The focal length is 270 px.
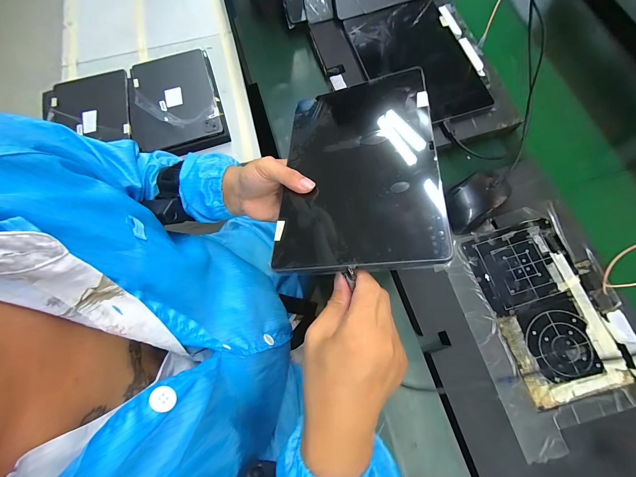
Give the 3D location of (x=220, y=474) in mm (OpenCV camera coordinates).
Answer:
(-97, 235, 270)

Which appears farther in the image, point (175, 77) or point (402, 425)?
point (175, 77)

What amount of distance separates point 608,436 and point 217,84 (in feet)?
2.882

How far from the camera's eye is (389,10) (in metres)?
0.490

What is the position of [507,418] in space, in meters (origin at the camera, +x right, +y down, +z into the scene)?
(0.219, 0.208, 0.314)

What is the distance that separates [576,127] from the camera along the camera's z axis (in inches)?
23.54

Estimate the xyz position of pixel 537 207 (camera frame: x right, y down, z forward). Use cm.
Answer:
(30.8, -4.4, 38.0)

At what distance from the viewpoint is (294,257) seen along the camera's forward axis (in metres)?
0.270

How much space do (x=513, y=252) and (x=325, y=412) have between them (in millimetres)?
323

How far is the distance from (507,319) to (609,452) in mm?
163

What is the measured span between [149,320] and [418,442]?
338 millimetres

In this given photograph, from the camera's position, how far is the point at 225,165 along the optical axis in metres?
0.361

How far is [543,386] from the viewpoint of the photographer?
12.62 inches

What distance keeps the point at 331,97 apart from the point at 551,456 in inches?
19.55

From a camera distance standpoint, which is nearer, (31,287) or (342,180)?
(31,287)

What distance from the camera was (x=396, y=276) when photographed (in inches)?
14.62

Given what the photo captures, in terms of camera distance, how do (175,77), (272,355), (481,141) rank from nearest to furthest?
1. (272,355)
2. (481,141)
3. (175,77)

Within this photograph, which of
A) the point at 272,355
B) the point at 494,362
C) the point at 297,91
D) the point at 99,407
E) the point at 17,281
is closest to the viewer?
the point at 17,281

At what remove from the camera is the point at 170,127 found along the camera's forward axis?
0.565 metres

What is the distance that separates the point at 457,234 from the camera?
14.82 inches

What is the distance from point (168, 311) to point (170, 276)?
4.6 cm

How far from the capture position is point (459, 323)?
350 mm

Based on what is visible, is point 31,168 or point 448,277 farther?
point 448,277
